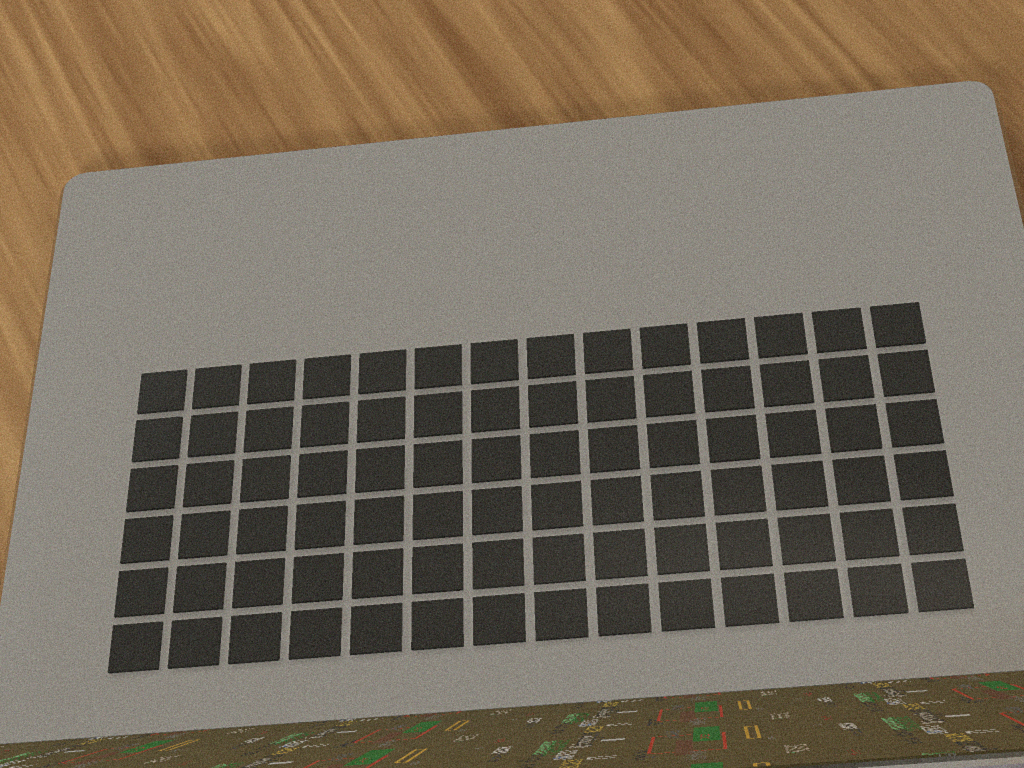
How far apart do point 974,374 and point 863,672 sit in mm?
110

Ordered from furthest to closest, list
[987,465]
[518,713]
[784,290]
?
1. [784,290]
2. [987,465]
3. [518,713]

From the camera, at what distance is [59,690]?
1.808ft

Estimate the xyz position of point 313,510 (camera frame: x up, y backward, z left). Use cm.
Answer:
(-4.1, -57.4, 6.4)

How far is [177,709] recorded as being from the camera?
1.780 feet

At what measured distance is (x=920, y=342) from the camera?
0.578 meters

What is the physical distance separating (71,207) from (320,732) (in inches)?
10.37

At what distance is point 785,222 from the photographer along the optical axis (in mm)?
613

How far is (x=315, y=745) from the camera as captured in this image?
1.449 ft

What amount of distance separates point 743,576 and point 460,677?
91 mm

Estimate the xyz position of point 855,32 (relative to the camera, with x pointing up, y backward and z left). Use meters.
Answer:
(0.133, -0.674, -0.129)

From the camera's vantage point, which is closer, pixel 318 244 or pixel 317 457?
pixel 317 457

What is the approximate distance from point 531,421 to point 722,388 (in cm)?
6.3

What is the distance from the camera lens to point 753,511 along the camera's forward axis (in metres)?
0.553

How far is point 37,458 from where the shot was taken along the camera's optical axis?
1.969 ft

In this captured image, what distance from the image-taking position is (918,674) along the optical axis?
518 mm

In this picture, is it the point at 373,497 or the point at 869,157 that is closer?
the point at 373,497
